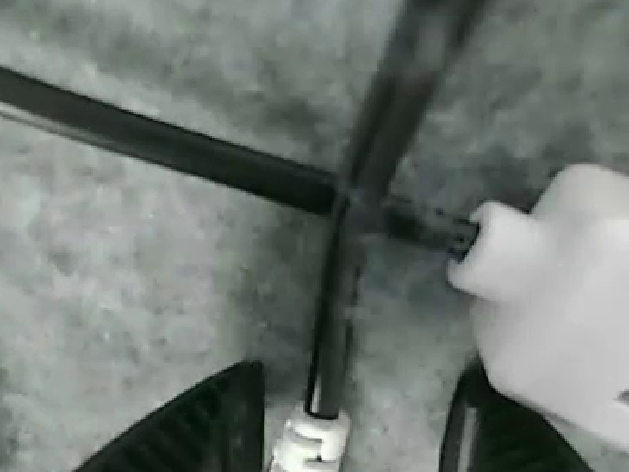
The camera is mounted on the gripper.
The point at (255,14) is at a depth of 3.9 in.
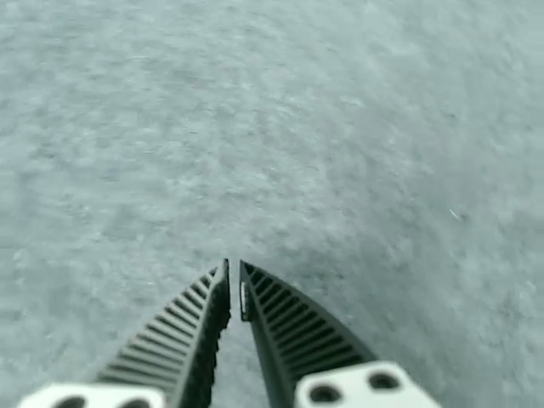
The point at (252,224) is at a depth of 6.6 in.
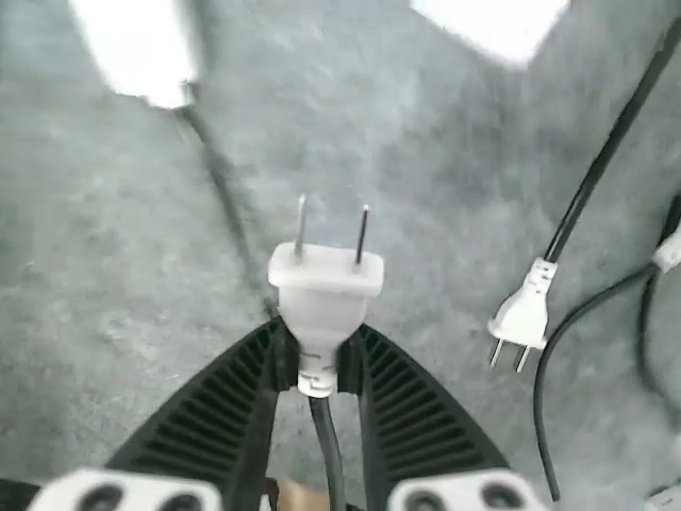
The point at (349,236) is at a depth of 8.4 in.
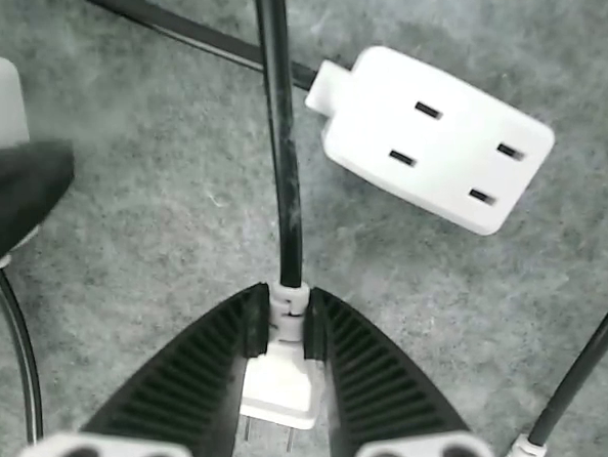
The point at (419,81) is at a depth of 4.5 in.
